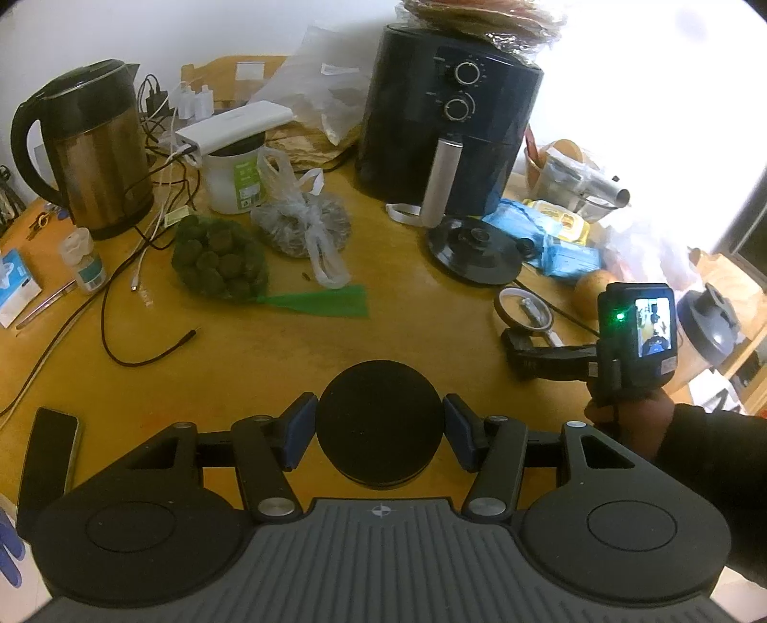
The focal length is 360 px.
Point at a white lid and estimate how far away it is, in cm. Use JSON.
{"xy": [78, 243], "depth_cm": 29.7}
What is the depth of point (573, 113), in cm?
64.5
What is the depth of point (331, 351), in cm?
36.4
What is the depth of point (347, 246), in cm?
45.1
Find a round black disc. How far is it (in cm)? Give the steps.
Location: (379, 414)
Endpoints: (335, 467), (424, 378)
Apparent span = sqrt((424 - 335)^2 + (467 - 378)^2) = 126 px
Actual span: about 4.7 cm
Depth = focal length * actual span / apparent span = 360 * 4.7 / 126 = 13.4 cm
